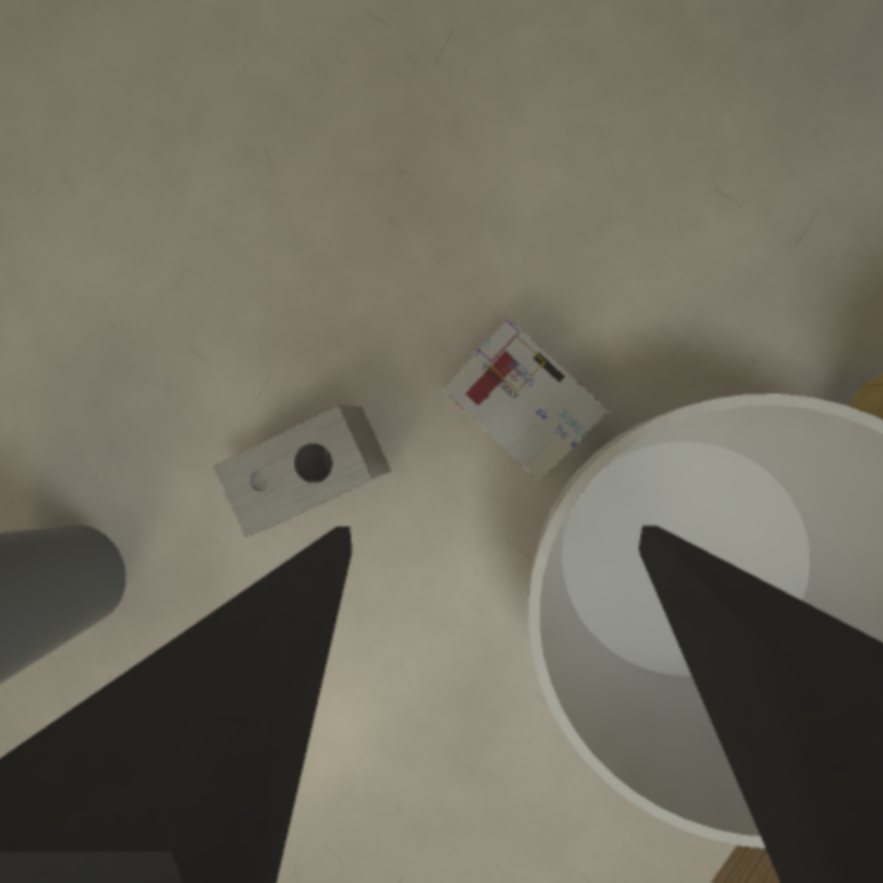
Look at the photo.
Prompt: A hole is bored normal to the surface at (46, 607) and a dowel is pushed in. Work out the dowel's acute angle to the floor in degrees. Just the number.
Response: 7

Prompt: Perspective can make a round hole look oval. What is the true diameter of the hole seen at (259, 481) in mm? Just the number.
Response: 10

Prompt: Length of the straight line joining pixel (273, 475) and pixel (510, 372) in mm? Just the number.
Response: 121

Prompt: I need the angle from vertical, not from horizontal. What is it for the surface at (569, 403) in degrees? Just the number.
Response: 90

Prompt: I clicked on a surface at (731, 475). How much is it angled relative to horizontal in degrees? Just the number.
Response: 0

